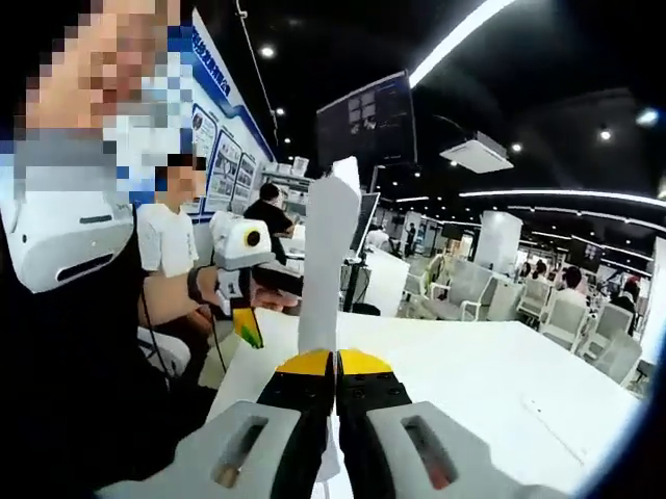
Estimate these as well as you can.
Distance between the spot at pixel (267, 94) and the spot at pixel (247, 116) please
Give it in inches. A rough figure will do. 21 inches
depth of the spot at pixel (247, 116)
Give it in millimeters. 2728 millimeters
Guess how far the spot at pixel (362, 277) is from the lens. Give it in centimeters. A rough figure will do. 206 centimeters
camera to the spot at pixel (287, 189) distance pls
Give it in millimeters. 5267 millimeters
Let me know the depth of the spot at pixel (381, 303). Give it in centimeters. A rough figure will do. 214 centimeters
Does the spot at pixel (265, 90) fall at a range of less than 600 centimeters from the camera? yes
